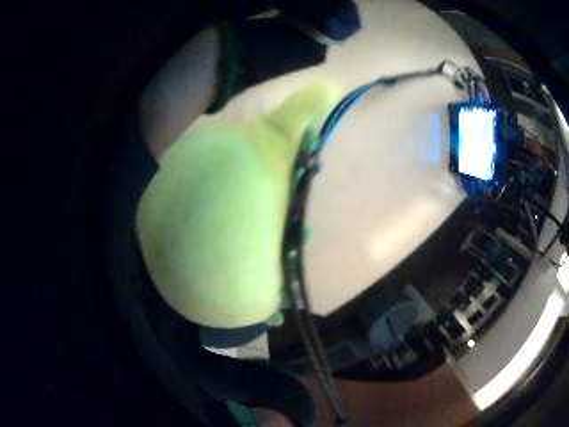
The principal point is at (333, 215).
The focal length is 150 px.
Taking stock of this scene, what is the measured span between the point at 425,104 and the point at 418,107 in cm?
2.3

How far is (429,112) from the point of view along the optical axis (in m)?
0.166

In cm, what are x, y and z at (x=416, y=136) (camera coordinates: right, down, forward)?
(12.7, -12.1, 17.6)

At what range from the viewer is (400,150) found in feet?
0.586

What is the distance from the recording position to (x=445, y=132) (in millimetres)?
187

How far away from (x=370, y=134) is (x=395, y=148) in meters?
0.043

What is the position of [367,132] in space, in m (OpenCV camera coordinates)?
(0.042, -0.103, 0.160)

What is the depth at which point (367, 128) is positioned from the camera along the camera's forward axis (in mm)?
158

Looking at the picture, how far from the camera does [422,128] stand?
0.174m

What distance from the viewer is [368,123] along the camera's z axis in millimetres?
155

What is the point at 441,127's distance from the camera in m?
0.181

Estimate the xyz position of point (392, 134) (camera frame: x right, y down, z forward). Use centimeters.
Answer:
(7.9, -10.9, 16.7)

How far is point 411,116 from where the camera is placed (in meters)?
0.162

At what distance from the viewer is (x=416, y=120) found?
16.6 centimetres
